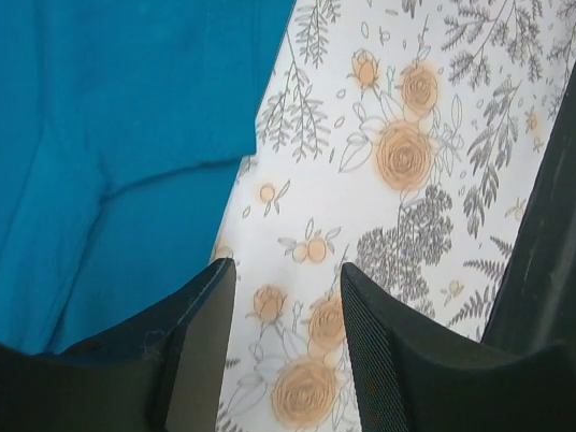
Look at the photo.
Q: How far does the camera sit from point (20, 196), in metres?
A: 0.173 metres
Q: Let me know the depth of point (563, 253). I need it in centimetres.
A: 30.8 centimetres
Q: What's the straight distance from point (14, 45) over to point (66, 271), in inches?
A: 3.7 inches
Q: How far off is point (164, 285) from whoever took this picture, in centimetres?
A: 19.6 centimetres
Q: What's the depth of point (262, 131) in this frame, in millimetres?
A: 215 millimetres
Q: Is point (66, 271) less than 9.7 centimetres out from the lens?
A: No
